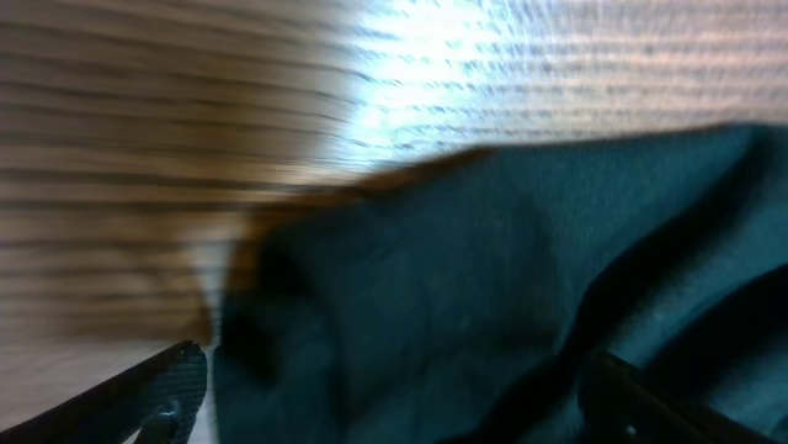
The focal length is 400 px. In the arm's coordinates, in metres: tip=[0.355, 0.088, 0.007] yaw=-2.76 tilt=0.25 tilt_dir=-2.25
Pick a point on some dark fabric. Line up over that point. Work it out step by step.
Dark fabric: pixel (438, 297)
Going straight down, the gripper lands at: (383, 339)
Gap right in the picture ≈ 0.015 m
Gap up in the picture ≈ 0.010 m
Picture right, in the arm's axes = (cos(yaw), sin(yaw)) = (cos(-2.76), sin(-2.76)) = (-0.928, -0.372)
Picture up, in the arm's axes = (-sin(yaw), cos(yaw)) = (0.372, -0.928)
Move = gap right × picture right + gap up × picture up = 0.015 × (-0.928, -0.372) + 0.010 × (0.372, -0.928) = (-0.010, -0.015) m
Goal = tip + move = (0.355, 0.088) + (-0.010, -0.015) = (0.345, 0.073) m
Distance to move = √((-0.010)² + (-0.015)²) = 0.018 m
Lined up to begin with (within 0.02 m)? 0.018 < 0.02, so yes
